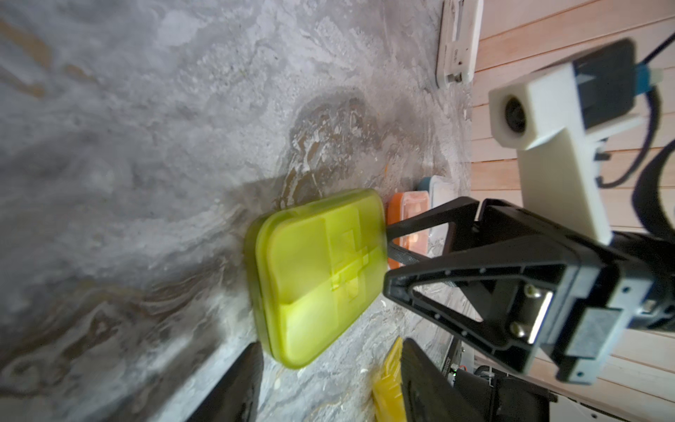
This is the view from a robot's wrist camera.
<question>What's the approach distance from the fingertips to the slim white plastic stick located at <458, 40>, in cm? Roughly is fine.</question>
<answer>27</answer>
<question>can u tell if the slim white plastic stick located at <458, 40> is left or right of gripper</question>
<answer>right</answer>
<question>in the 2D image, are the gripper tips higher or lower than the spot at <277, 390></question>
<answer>higher</answer>
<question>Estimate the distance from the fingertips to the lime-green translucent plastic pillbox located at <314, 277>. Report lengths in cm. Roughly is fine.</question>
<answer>3</answer>
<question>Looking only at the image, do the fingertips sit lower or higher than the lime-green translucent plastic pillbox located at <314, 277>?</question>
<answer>lower</answer>
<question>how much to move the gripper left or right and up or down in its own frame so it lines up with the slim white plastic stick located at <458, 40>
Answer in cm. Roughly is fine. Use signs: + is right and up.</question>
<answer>[15, 13]</answer>
